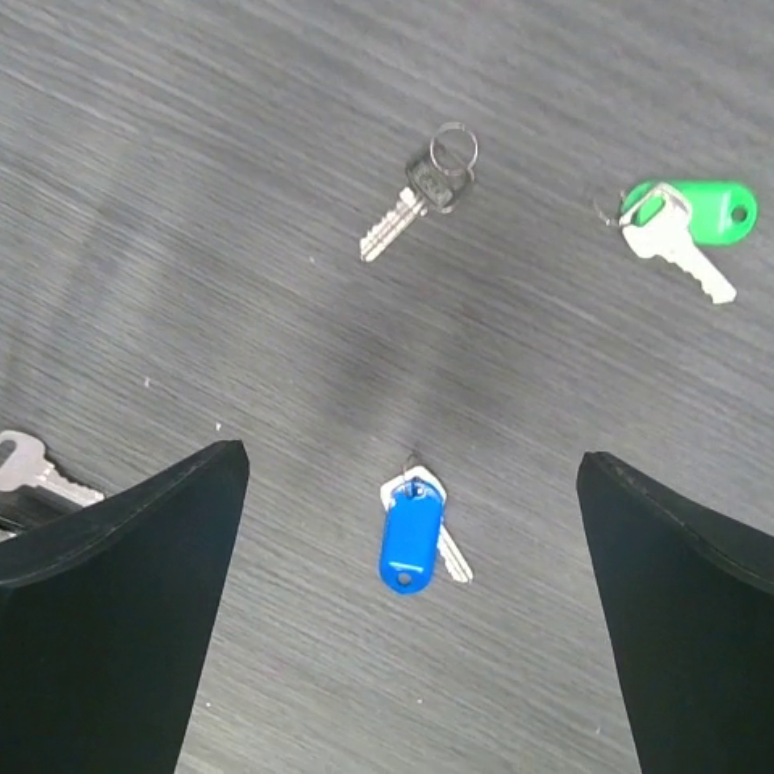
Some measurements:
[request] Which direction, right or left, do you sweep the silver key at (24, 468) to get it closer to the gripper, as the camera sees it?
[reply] right
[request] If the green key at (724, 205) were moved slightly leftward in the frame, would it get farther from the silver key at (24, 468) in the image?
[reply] no
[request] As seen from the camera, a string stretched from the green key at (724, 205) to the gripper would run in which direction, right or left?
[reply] left
